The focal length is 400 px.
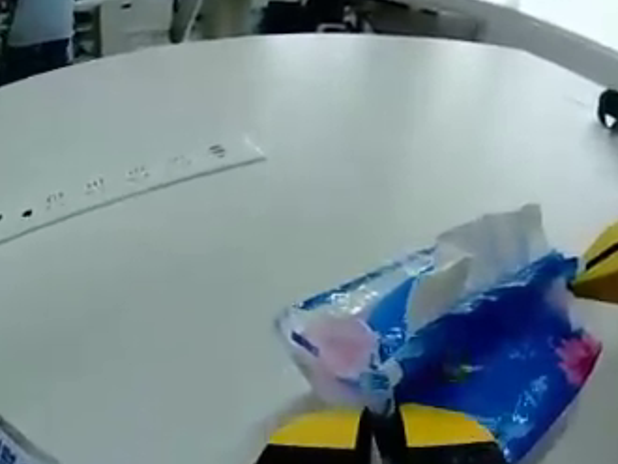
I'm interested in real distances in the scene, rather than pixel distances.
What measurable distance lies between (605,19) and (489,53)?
111.5cm

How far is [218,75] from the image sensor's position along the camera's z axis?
1.942 feet

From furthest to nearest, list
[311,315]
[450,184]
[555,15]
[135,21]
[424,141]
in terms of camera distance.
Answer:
[135,21] → [555,15] → [424,141] → [450,184] → [311,315]

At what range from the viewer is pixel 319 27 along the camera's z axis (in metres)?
2.27

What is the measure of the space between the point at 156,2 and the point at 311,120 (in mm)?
2712

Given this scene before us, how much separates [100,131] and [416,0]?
2674mm

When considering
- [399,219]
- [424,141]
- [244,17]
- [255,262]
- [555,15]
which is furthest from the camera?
[244,17]

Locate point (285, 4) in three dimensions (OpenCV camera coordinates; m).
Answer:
(-0.199, -1.490, 2.312)

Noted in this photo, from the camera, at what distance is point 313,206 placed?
321 mm

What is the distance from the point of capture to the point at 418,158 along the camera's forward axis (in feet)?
1.34

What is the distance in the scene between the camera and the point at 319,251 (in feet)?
0.92

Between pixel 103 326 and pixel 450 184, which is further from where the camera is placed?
pixel 450 184

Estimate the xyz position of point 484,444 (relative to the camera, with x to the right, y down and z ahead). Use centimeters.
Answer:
(4.0, 5.1, 7.8)

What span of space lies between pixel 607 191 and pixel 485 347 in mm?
423

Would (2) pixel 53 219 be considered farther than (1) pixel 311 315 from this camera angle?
Yes

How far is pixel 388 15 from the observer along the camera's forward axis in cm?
227.0

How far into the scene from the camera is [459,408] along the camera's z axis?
12.5cm

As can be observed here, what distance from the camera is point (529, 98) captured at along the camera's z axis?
713mm

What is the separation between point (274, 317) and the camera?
0.754ft

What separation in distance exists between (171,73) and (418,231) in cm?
51.1

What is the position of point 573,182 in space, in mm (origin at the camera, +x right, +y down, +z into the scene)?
(326, -64, 412)

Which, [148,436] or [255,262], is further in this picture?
[255,262]

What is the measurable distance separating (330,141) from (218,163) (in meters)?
0.13
